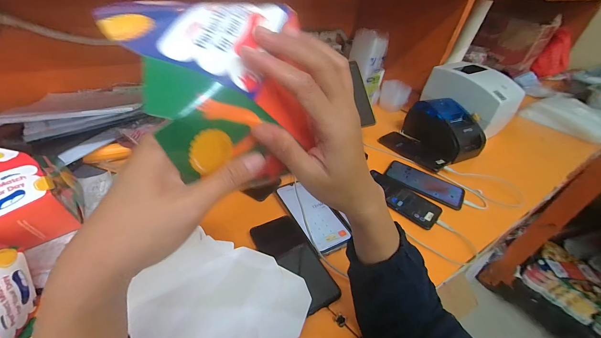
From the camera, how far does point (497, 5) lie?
128.9 centimetres

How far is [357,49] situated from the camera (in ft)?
2.440

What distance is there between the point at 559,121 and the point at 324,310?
0.919m

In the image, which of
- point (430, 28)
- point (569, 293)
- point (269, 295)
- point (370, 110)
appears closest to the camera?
point (269, 295)

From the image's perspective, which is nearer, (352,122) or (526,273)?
(352,122)

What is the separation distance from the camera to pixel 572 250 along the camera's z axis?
1196 mm

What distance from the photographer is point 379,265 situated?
0.891 ft

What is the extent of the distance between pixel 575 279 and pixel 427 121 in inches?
39.03

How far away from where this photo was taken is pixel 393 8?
0.925 m

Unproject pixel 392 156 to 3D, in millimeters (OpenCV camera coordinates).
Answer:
(228, -30, 665)

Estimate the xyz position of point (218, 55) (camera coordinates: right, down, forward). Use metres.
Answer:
(-0.050, -0.069, 0.163)

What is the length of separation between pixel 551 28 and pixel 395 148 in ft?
3.985

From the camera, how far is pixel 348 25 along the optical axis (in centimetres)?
107.5

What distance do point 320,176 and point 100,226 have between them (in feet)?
0.433

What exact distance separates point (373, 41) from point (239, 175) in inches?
26.85

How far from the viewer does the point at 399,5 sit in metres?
0.909

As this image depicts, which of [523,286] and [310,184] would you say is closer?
[310,184]

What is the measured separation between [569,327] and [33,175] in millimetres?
1640

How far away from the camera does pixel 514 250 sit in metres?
1.117

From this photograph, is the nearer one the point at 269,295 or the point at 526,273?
the point at 269,295

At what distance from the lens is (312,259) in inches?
16.54

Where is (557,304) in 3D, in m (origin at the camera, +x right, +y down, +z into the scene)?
(0.994, 0.525, 1.042)

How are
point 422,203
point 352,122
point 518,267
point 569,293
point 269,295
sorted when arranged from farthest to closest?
point 518,267
point 569,293
point 422,203
point 269,295
point 352,122
